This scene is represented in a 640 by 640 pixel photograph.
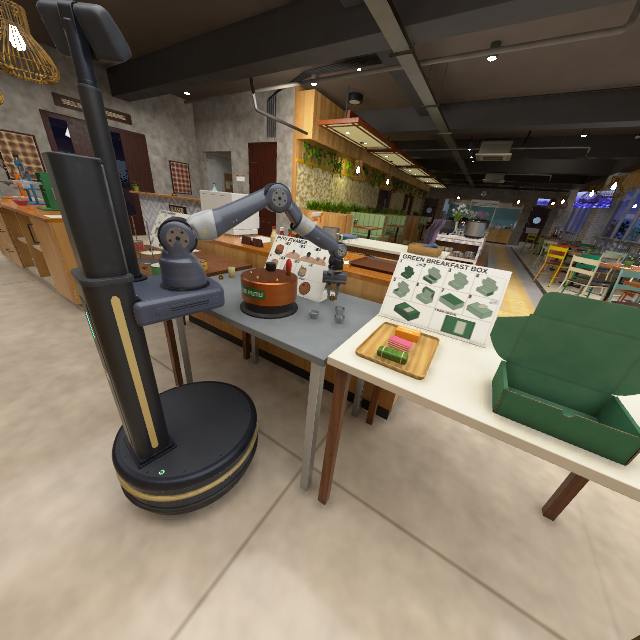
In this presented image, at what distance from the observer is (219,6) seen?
3100mm

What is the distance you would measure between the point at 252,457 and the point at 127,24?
6069mm

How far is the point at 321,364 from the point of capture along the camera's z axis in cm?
81.1

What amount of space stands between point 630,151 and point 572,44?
4979mm

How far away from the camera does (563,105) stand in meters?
4.34

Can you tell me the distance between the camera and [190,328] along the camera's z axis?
2415 millimetres

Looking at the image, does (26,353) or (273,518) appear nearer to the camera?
(273,518)

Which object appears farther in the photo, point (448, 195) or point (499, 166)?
point (448, 195)

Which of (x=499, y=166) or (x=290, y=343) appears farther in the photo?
(x=499, y=166)

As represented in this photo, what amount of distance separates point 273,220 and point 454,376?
646.8cm

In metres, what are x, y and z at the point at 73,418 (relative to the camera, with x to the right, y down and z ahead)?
(-1.381, 0.552, 1.394)

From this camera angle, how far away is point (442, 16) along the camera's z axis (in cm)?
229.2

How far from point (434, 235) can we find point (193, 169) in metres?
7.30

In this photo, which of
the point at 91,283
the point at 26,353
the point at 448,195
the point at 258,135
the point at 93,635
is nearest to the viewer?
the point at 91,283

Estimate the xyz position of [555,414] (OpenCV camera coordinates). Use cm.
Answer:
(52.1, 20.9, 55.0)

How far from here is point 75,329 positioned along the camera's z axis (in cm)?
221.5

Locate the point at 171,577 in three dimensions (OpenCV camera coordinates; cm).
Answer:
(-51.4, 89.0, 86.1)

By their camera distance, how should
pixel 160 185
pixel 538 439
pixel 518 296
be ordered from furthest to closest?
1. pixel 160 185
2. pixel 518 296
3. pixel 538 439

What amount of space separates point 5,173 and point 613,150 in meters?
12.90

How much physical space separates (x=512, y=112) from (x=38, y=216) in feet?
23.78

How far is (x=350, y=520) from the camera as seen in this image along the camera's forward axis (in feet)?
3.50

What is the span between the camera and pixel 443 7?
227.0cm

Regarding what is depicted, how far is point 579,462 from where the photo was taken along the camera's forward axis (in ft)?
1.68
